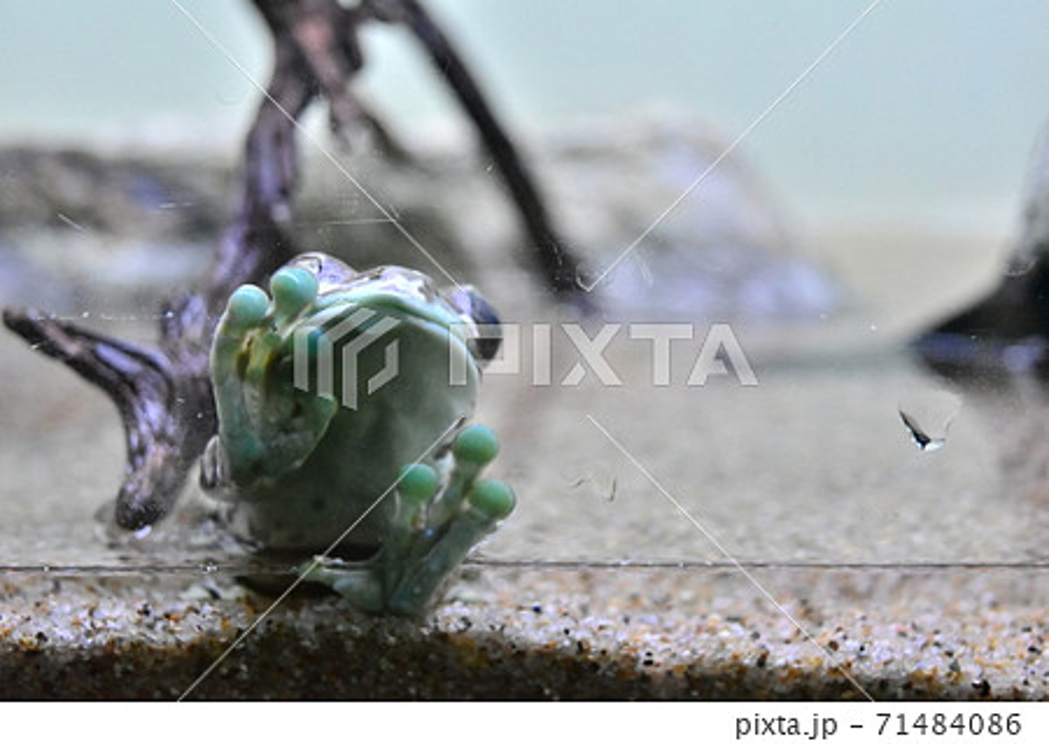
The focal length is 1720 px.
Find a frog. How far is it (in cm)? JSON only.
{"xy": [355, 430], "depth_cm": 23.1}
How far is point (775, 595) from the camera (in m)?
0.247
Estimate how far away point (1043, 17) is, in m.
0.283
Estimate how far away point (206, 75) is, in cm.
28.2
